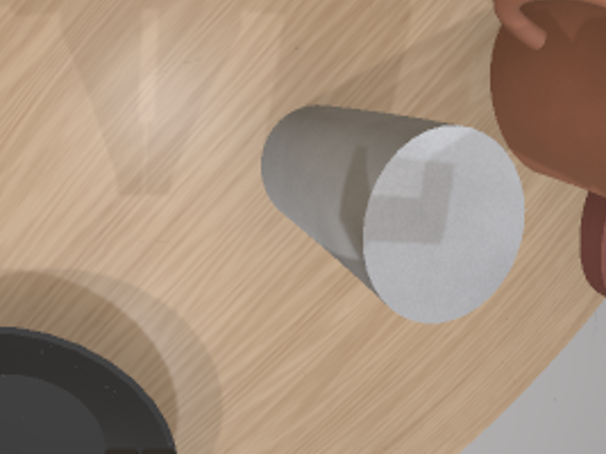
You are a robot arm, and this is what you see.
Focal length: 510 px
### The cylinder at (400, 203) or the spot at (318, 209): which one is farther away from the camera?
spot at (318, 209)

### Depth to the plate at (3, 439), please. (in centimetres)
17.9

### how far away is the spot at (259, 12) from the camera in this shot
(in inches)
6.9

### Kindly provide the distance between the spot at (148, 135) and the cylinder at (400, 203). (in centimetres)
10.1

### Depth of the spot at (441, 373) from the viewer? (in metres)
0.248

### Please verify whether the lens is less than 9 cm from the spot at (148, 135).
no

